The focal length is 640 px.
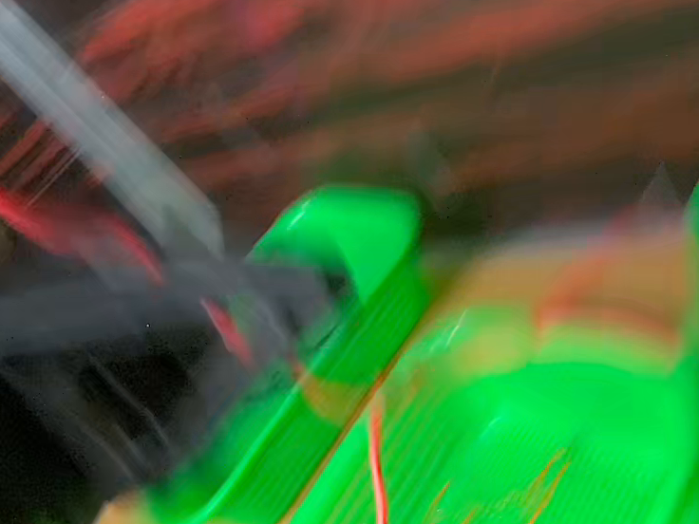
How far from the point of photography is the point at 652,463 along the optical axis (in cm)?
42.4

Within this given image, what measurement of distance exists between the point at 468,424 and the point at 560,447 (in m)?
0.09

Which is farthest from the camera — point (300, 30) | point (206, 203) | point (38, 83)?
point (206, 203)

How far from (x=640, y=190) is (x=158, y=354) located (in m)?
0.52

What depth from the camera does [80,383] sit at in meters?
0.17

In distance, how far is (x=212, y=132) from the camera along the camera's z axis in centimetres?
84.1

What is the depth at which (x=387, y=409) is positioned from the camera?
54.5cm

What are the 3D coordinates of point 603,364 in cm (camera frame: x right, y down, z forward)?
(17.5, 6.7, 40.9)

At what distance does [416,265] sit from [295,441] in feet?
0.67

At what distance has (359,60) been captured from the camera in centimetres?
62.8

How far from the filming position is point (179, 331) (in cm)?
17.1

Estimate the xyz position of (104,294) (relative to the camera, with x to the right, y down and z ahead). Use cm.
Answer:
(-5.3, 0.7, 15.8)

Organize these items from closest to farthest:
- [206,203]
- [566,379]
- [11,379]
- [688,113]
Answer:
1. [11,379]
2. [566,379]
3. [688,113]
4. [206,203]

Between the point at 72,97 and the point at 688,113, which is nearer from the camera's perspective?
the point at 688,113

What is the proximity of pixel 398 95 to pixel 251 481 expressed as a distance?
1.212 feet

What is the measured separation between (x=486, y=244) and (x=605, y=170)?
193 mm

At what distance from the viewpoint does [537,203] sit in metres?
0.66

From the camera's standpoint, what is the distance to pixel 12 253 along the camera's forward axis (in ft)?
0.58

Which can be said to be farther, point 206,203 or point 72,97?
point 206,203

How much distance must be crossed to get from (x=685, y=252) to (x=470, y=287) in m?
0.23

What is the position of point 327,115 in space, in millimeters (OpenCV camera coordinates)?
(-16, -147, 711)

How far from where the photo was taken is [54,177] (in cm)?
92.2
